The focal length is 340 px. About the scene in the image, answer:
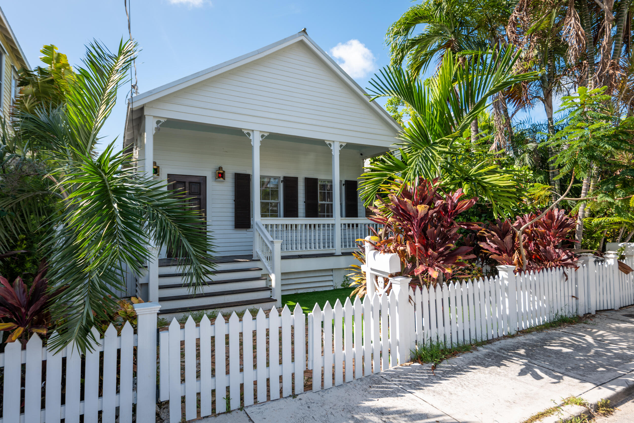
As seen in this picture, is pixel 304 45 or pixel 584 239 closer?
pixel 584 239

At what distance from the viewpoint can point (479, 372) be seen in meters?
3.41

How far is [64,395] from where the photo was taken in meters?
2.70

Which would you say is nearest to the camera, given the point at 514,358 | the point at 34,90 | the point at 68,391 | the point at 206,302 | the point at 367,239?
the point at 68,391

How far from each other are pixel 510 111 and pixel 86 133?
12.8 metres

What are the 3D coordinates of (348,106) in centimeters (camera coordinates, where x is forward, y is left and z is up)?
(903, -83, 279)

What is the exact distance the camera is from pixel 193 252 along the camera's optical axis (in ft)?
9.34

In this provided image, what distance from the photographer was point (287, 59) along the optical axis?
328 inches

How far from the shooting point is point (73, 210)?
93.6 inches

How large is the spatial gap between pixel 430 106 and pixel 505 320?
299cm

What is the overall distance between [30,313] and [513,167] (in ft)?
27.5

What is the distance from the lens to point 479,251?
6.18 m

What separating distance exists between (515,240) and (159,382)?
5.11 meters

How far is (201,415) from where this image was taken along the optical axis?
272cm

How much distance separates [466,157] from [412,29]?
24.0 ft

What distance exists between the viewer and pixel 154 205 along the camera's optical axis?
278 cm

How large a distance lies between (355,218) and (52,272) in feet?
23.8

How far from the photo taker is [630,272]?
6.25 metres

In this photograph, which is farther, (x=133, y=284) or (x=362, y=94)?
(x=362, y=94)

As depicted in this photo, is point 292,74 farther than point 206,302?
Yes

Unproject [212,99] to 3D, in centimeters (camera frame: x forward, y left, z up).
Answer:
(723, 223, 239)

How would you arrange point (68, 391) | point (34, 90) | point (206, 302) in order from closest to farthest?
point (68, 391)
point (206, 302)
point (34, 90)

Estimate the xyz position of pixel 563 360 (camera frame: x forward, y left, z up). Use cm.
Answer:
(370, -269, -162)
